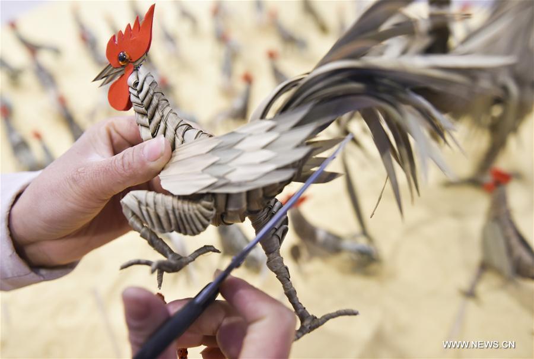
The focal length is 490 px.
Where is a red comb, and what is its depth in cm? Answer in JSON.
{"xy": [132, 40], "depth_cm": 32.5}
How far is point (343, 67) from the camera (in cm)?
30.2
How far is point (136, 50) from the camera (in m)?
0.326
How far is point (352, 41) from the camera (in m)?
0.305
